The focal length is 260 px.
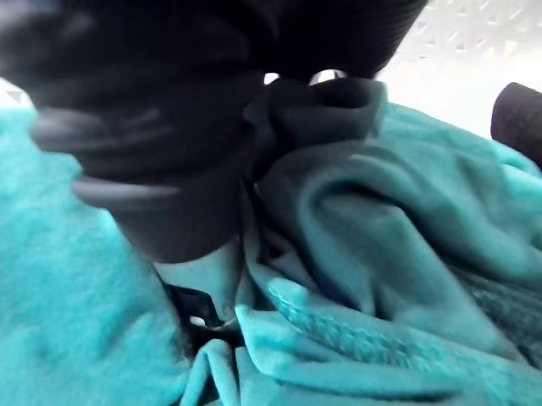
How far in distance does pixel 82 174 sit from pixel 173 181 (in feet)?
0.077

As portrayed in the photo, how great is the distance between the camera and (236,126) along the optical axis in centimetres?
6.2

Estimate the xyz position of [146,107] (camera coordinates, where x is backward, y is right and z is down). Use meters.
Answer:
(-0.047, -0.022, -0.019)

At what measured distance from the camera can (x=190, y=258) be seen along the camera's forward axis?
0.070 m

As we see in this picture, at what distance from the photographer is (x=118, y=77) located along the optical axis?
42 millimetres

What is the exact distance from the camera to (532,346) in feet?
0.216

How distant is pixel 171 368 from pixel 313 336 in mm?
40

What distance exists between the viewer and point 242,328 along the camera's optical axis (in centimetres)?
6.8

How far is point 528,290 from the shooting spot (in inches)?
2.63

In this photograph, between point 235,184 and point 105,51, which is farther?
point 235,184

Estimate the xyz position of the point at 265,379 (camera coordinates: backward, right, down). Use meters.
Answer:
(-0.064, 0.000, 0.042)

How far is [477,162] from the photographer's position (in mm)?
76

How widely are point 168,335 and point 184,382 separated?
0.013 meters

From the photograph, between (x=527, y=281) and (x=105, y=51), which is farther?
(x=527, y=281)

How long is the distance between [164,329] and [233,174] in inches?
1.90

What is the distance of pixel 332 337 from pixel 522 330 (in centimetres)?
5.2

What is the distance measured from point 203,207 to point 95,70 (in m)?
0.034

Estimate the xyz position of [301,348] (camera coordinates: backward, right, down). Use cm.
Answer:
(-6.5, 0.9, 3.5)

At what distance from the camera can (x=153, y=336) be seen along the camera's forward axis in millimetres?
71

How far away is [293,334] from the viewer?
6.6 centimetres
